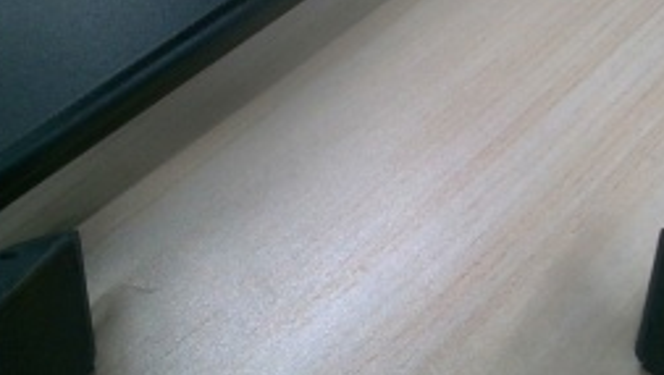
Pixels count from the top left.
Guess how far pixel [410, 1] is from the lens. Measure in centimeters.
~17.3 cm
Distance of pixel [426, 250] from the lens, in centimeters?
~13.3 cm
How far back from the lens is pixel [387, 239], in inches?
~5.3 in
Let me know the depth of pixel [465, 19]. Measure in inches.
~6.7 in
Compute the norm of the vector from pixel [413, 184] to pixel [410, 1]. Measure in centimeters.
~6.3 cm
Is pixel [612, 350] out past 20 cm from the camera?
no
